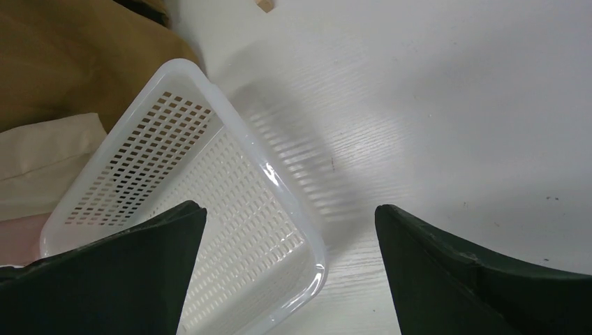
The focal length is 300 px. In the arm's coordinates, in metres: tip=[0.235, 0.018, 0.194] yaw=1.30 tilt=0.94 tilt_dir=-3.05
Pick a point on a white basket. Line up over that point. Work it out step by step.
White basket: pixel (181, 153)
Going straight down, the gripper lands at: (369, 181)
Offset right in the picture ≈ -0.250 m
Offset up in the picture ≈ 0.030 m
Picture right, in the arm's axes = (cos(yaw), sin(yaw)) = (cos(1.30), sin(1.30)) = (0.267, 0.964)
Picture up, in the arm's axes = (-sin(yaw), cos(yaw)) = (-0.964, 0.267)
Move = offset right · picture right + offset up · picture up = -0.250 · (0.267, 0.964) + 0.030 · (-0.964, 0.267) = (-0.096, -0.233) m
Target = tip + move = (0.235, 0.018) + (-0.096, -0.233) = (0.139, -0.215) m
Length of the move = √((-0.096)² + (-0.233)²) = 0.252 m
Lined up to begin with (within 0.02 m)? 0.252 ≥ 0.02, so no
